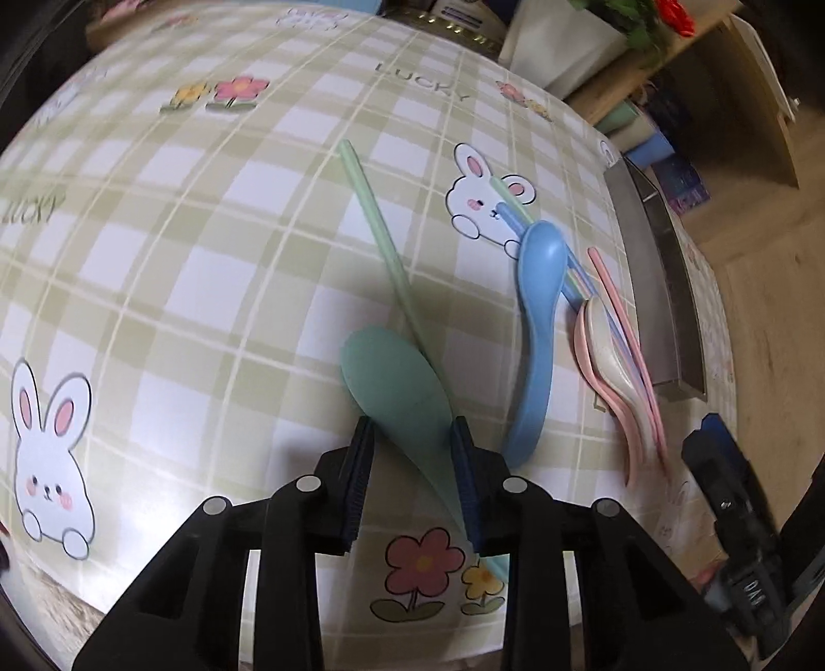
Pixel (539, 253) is 1.6 centimetres above the table.
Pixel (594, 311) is 2.7 centimetres above the table.
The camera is 13.4 centimetres above the table.
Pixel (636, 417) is 1.9 centimetres above the table.
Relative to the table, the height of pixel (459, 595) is 0.0 centimetres.
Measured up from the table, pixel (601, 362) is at 1.8 centimetres.
